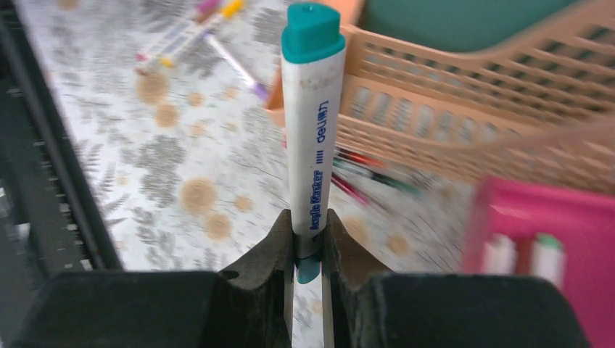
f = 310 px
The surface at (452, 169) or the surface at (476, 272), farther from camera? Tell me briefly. The surface at (452, 169) lies farther out.
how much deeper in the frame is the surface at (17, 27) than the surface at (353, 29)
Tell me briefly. Close to 0.127 meters.
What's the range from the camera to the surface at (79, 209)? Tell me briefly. 0.361 meters or so.
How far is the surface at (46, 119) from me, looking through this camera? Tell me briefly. Roughly 0.380 meters from the viewpoint.
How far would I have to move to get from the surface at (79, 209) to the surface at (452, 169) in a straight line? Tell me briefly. It's about 0.413 meters.
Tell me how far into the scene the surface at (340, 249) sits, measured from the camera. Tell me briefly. It's 0.094 meters away.
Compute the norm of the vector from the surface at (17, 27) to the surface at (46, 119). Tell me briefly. Roughly 0.134 meters in a straight line.
